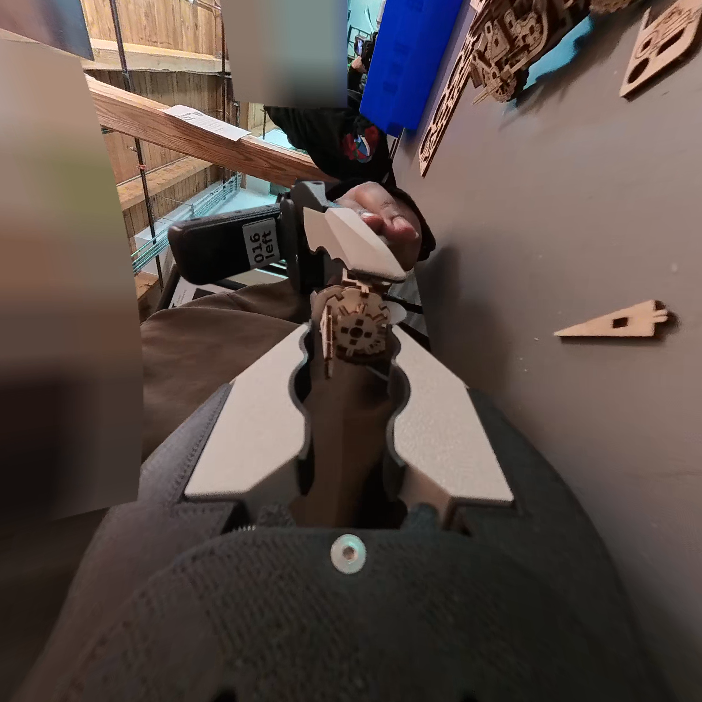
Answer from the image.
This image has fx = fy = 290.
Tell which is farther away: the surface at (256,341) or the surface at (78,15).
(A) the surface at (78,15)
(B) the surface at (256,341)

(A) the surface at (78,15)

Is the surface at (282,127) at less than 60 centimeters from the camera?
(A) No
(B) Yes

(A) No

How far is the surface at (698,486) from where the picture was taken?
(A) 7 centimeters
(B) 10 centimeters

(A) 7 centimeters

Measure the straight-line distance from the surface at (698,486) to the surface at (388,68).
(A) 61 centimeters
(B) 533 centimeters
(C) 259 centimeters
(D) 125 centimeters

(A) 61 centimeters

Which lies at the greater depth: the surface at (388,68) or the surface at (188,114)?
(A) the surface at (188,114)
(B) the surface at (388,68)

(A) the surface at (188,114)

